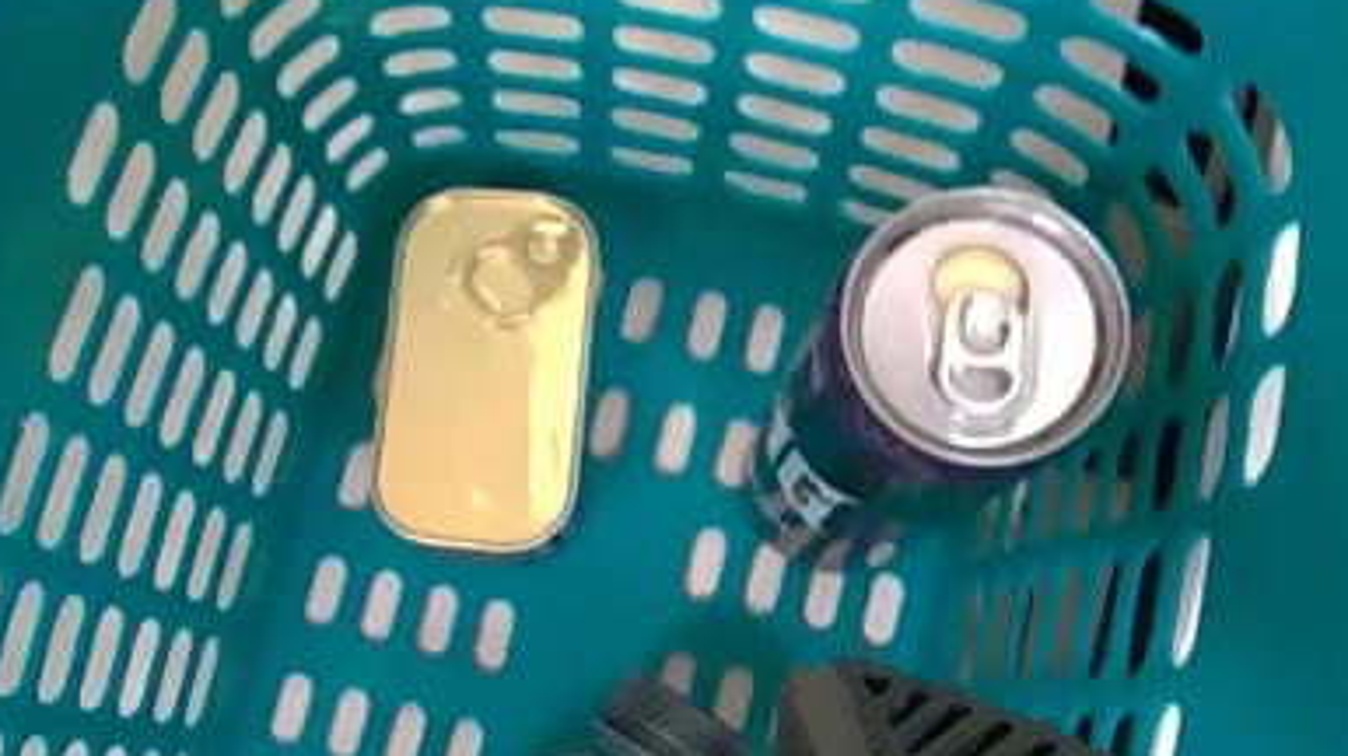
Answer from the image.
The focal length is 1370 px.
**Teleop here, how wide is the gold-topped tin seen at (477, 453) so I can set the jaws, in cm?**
5.5

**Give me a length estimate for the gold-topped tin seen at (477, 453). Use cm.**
10.0

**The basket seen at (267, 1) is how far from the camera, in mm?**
321

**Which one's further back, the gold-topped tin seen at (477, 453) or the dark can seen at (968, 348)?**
gold-topped tin

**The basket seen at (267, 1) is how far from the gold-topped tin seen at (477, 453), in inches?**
4.9

